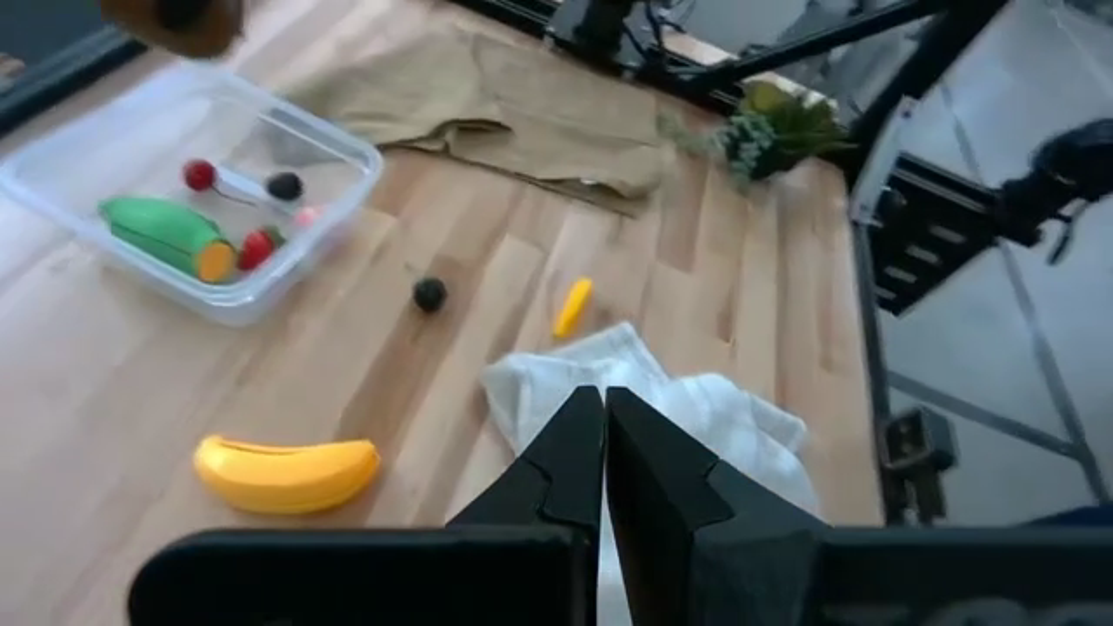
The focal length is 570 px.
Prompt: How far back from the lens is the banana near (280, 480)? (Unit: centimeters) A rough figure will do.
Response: It's roughly 31 cm from the lens.

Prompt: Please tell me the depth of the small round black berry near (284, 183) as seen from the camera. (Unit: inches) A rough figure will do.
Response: Somewhere near 18 in.

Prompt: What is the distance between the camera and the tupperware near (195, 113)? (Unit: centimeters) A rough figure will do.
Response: 48 cm.

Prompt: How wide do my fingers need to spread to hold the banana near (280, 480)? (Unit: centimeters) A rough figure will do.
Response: Close to 4 cm.

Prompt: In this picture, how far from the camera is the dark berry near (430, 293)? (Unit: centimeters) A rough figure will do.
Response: Around 42 cm.

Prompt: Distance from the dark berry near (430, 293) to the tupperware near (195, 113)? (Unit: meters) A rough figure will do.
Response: They're about 0.27 m apart.

